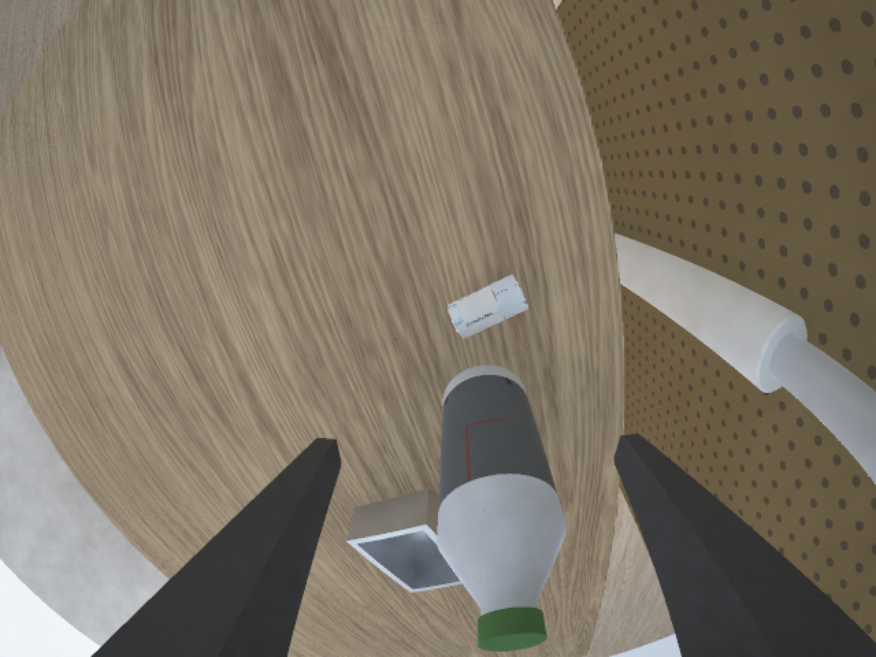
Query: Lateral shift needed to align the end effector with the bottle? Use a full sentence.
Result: Compared with the fingertips, the bottle sits off to the side by 1.2 cm to the right.
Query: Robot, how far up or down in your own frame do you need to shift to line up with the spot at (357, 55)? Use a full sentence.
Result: For the arm to point straight at the spot at (357, 55), its up/down shift in the gripper's own frame is 18.9 cm up.
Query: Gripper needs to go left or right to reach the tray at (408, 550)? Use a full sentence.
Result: In the photo, the tray is found to the left of the gripper.
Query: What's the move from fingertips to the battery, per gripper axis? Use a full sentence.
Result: Expressed in the hand's own frame, the displacement to the battery is 1.2 cm to the right, 1.4 cm up and 12.6 cm forward.
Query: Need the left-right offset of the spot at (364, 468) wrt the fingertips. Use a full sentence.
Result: Compared with the fingertips, the spot at (364, 468) sits off to the side by 9.3 cm to the left.
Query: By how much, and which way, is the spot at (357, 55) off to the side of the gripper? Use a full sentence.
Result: The side-to-side move that centers the gripper on the spot at (357, 55) is 7.5 cm to the left.
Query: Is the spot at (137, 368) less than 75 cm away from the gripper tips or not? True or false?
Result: true
